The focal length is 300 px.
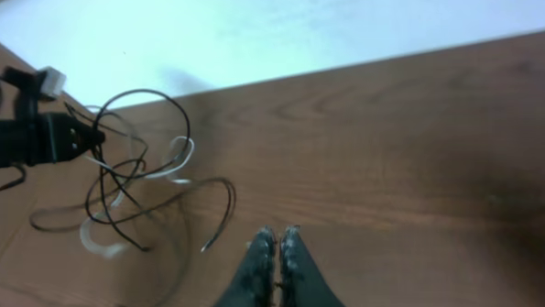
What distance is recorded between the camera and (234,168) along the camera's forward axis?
0.604 m

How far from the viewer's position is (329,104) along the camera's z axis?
0.596m

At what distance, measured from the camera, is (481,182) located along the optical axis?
40.7 cm

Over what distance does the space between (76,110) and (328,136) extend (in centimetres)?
86.0

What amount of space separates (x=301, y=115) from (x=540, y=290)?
431 mm

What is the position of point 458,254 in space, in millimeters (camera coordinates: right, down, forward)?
(234, 127, 373)

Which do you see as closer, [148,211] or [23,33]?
[148,211]

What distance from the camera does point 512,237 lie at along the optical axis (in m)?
0.360

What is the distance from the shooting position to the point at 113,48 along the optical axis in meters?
0.727

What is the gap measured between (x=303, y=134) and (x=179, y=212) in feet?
0.960

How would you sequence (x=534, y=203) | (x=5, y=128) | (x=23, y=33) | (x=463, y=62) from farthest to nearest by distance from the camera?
(x=23, y=33), (x=463, y=62), (x=534, y=203), (x=5, y=128)

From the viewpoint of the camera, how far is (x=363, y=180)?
478mm

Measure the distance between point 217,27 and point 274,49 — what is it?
0.127m

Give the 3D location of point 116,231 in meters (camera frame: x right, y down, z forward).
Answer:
(-0.339, 0.169, 0.639)

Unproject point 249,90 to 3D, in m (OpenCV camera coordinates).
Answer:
(-0.056, -0.154, 0.723)

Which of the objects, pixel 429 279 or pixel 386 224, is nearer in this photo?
pixel 429 279

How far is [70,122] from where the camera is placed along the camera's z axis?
398 mm

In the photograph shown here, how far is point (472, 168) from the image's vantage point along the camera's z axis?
0.423 meters

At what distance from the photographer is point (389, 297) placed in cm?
37.7

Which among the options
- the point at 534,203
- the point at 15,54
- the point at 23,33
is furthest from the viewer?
the point at 15,54

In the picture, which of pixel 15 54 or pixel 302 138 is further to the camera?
pixel 15 54

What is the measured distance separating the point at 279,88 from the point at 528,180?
472 mm

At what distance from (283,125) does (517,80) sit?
395 millimetres
